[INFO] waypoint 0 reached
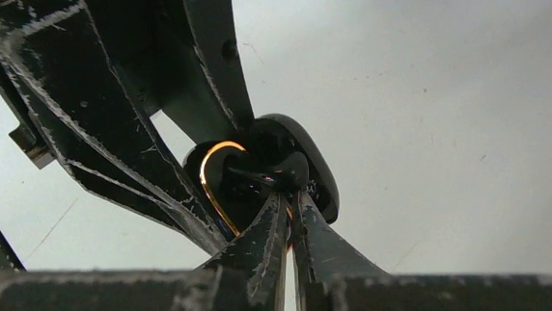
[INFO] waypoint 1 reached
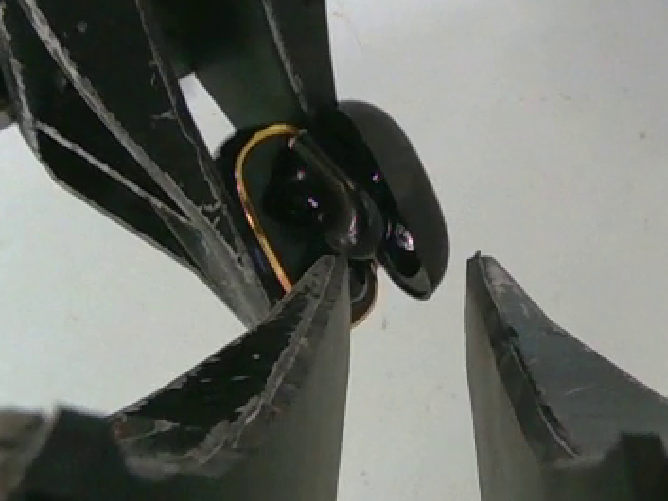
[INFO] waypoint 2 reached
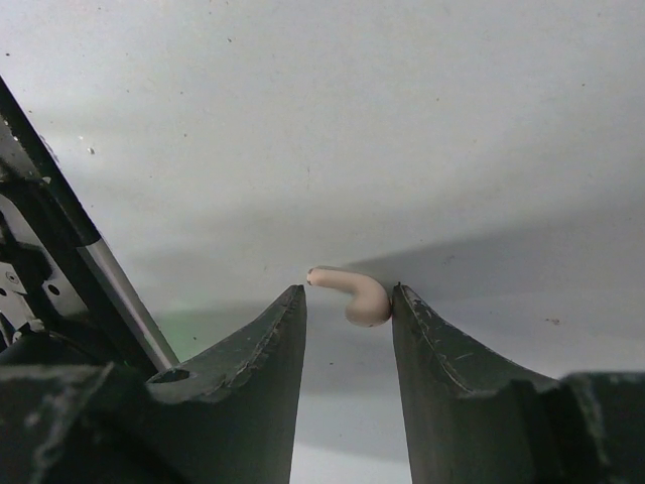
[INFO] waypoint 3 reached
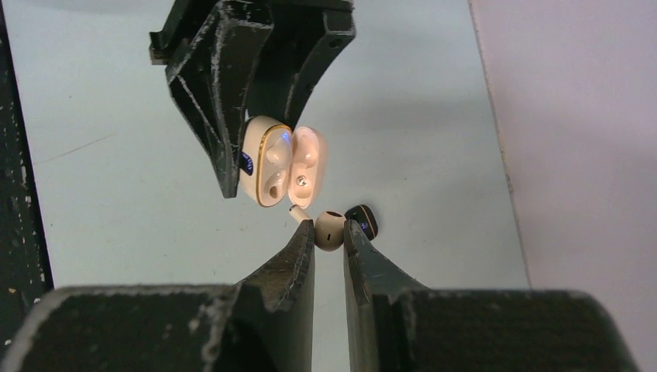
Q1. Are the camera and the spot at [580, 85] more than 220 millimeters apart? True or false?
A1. true

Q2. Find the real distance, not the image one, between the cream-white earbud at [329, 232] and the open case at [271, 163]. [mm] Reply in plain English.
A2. The vector from the cream-white earbud at [329, 232] to the open case at [271, 163] has a length of 65 millimeters.

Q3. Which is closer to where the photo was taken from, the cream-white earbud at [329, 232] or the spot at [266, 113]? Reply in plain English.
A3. Of the cream-white earbud at [329, 232] and the spot at [266, 113], the lower depth value goes to the cream-white earbud at [329, 232].

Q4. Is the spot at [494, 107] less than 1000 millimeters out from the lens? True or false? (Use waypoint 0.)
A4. true

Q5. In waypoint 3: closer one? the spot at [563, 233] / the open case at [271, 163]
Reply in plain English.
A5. Depth-wise, of the spot at [563, 233] and the open case at [271, 163], the nearer is the open case at [271, 163].

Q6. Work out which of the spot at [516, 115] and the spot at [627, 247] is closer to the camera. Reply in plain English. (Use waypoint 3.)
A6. The spot at [516, 115] and the spot at [627, 247] differ in depth, and the closer of them is the spot at [627, 247].

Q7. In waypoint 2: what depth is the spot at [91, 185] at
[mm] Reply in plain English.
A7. The camera's distance to the spot at [91, 185] comes out to 174 millimeters.

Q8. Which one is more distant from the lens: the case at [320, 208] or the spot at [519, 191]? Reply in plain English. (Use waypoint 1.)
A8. Checking the case at [320, 208] against the spot at [519, 191], the farther from the camera turns out to be the spot at [519, 191].

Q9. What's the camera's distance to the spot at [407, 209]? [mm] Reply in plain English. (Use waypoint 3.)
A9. The spot at [407, 209] has a depth from the camera of 527 millimeters.

